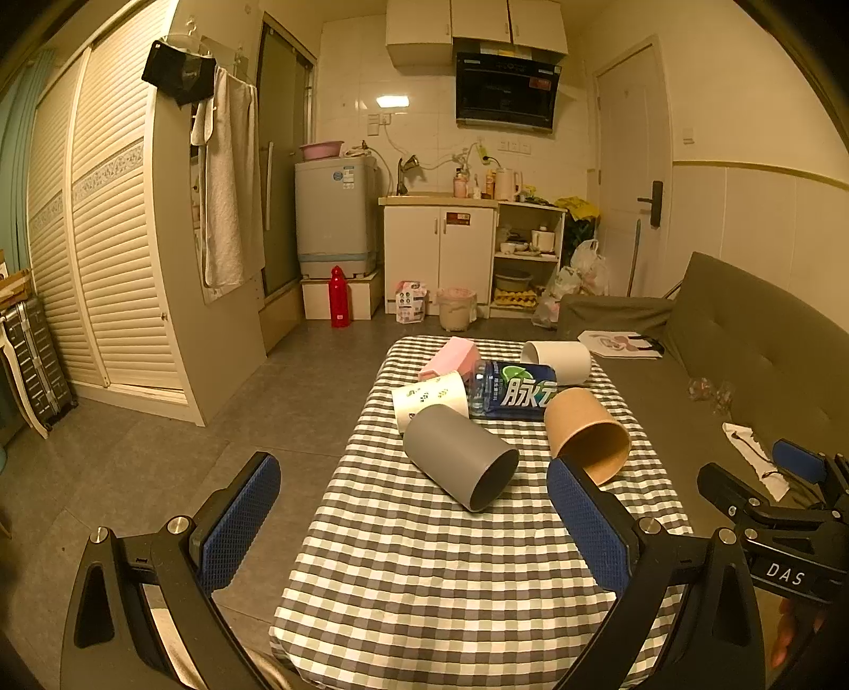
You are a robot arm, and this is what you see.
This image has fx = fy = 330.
Question: Compute the norm of the vector from the grey cup at (x=455, y=451) to the brown paper cup at (x=599, y=432). In metres, please. Format: JSON
Answer: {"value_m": 0.186}

Question: Estimate the grey cup at (x=455, y=451)'s real width, not how big it looks in the image. In metres, please. Format: JSON
Answer: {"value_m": 0.065}

Question: What depth would a depth sensor at the camera report for the brown paper cup at (x=599, y=432) (metres)? Format: JSON
Answer: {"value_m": 0.326}

